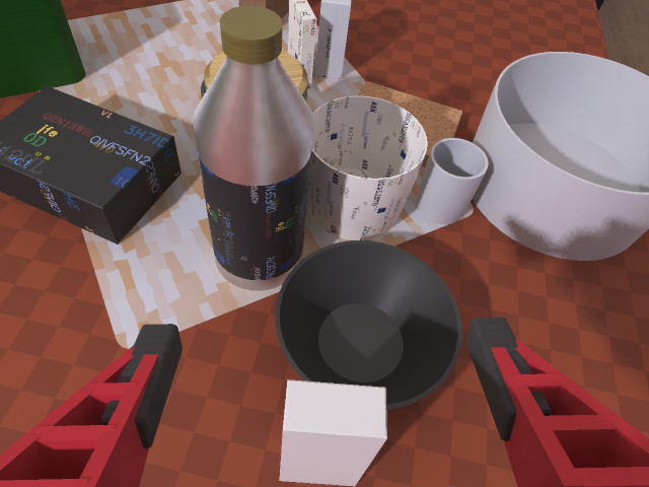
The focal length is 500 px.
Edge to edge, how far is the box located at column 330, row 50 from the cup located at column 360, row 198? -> About 128 mm
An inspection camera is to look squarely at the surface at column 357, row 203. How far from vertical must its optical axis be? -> About 87°
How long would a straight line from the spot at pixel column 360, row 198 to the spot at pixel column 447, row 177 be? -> About 74 mm
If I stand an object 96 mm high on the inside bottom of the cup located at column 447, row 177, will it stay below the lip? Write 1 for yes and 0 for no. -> 0
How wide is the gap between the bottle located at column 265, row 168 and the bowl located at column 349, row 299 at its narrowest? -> About 12 mm
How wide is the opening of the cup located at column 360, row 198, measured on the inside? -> About 89 mm
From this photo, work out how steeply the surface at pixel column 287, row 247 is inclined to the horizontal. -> About 90°
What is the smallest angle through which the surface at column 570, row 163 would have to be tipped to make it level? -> About 0°
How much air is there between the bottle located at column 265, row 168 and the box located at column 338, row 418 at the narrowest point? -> About 111 mm
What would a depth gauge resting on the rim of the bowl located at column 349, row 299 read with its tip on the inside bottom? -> About 38 mm
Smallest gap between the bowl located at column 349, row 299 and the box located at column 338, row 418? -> About 10 mm
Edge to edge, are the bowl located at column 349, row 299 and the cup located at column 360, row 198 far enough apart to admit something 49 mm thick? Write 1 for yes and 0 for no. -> 0
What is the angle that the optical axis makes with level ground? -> About 54°
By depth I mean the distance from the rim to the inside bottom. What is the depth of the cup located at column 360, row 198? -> About 75 mm
